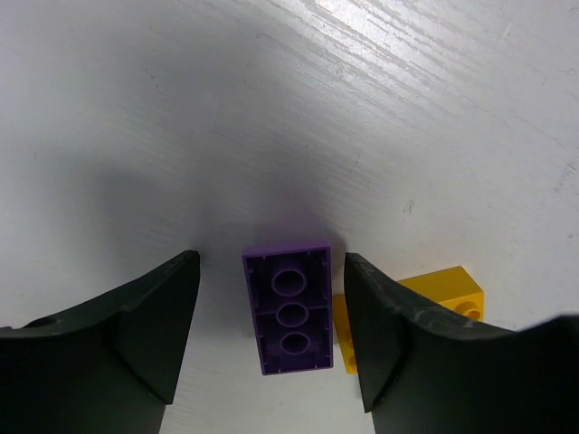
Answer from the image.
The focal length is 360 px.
**Question:** Okay, pixel (94, 406) versus the upturned purple lego near (288, 307): which one's closer to the camera? Answer in JSON.
**Answer:** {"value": "pixel (94, 406)"}

**Question:** Okay, pixel (281, 377) versus pixel (36, 194): which one's closer to the camera? Answer in JSON.
**Answer:** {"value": "pixel (36, 194)"}

**Question:** Okay, pixel (437, 367) versus pixel (384, 154): which one's closer to the camera? Answer in JSON.
**Answer:** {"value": "pixel (437, 367)"}

